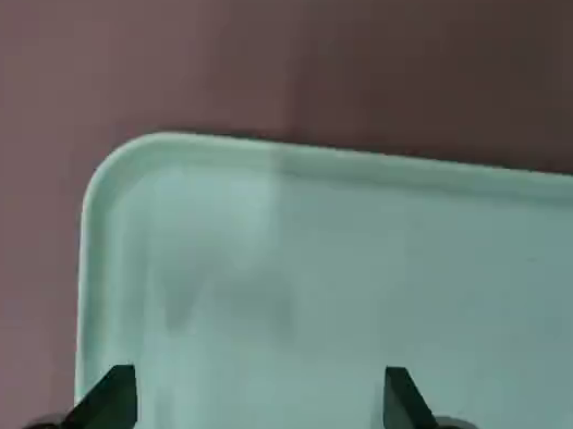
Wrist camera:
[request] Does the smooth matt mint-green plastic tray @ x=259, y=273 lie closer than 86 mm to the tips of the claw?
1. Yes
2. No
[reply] 1. Yes
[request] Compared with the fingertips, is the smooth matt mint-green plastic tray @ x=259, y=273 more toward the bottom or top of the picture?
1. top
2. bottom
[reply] 1. top
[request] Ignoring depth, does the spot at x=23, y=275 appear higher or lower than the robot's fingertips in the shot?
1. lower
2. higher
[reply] 2. higher
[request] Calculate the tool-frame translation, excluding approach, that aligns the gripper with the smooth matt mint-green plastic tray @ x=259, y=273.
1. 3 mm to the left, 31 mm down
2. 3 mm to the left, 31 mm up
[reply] 2. 3 mm to the left, 31 mm up
